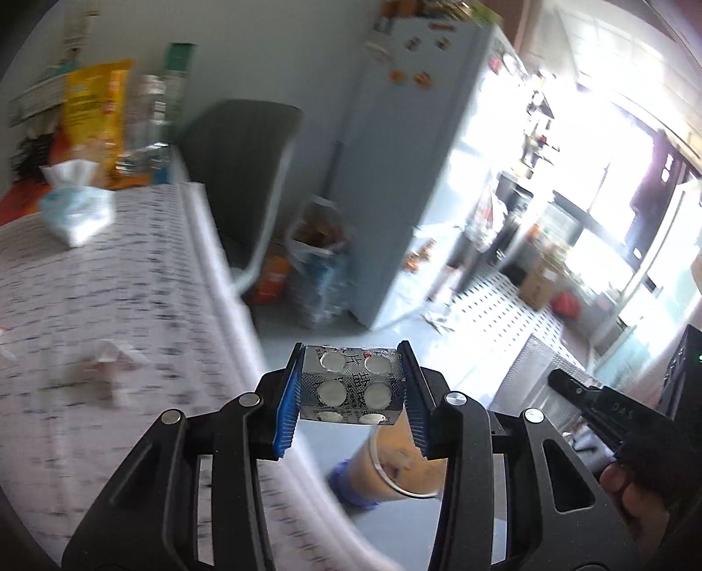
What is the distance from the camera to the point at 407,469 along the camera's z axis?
2.019 ft

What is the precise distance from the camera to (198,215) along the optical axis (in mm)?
370

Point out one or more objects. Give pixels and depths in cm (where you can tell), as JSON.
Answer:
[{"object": "tissue pack", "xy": [74, 211]}, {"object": "table", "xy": [109, 281]}, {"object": "blister pack", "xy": [351, 387], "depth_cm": 10.1}]

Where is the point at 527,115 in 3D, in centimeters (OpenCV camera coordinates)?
(108.7, -102.1, 115.4)

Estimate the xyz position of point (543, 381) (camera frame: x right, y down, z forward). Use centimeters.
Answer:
(16.5, 8.5, 17.5)

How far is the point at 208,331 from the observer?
0.725 ft

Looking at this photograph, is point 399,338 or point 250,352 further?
point 399,338

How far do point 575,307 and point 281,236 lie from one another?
274.7 cm

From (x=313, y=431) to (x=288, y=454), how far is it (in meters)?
0.79

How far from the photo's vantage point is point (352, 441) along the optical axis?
0.85 m

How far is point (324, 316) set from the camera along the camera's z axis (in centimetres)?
121.4

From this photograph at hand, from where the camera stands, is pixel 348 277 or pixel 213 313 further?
pixel 348 277

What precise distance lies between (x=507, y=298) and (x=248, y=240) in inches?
83.20

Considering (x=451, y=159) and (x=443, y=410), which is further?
(x=451, y=159)

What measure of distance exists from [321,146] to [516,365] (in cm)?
115.4

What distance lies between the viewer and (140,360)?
170 millimetres

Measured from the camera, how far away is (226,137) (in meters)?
0.73

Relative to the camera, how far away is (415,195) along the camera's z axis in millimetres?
930
